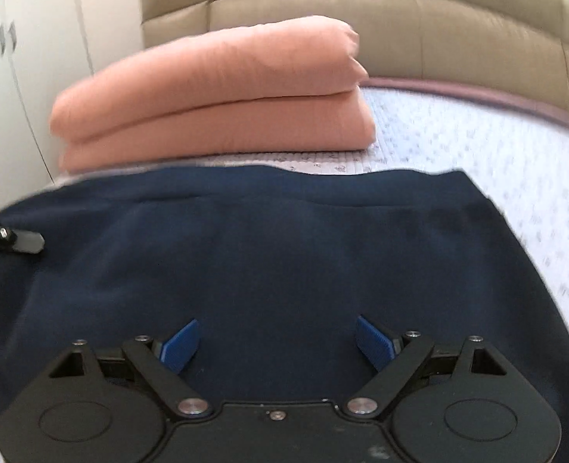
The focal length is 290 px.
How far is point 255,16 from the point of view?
0.68 metres

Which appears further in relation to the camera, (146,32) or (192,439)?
(146,32)

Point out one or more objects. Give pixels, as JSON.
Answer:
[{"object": "peach blanket", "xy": [213, 97]}, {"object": "navy garment", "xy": [275, 253]}]

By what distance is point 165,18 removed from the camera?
71.2 centimetres

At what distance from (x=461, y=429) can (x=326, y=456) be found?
0.093 ft

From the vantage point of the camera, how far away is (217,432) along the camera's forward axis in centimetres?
4.3

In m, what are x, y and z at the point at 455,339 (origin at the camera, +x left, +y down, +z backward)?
(-0.082, 0.050, -0.113)

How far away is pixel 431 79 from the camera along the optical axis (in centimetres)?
69.7

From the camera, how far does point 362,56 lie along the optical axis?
2.309 ft

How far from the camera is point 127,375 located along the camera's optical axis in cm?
7.4

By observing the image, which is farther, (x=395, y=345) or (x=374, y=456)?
(x=395, y=345)

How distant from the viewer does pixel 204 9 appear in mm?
690

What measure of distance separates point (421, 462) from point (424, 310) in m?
0.11

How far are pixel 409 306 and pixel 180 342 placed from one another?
4.24 inches

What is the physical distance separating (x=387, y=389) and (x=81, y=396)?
72 millimetres

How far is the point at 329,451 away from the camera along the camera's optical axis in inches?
1.55

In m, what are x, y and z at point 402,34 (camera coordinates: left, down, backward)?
(-0.336, -0.571, -0.632)

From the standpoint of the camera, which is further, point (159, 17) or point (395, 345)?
point (159, 17)
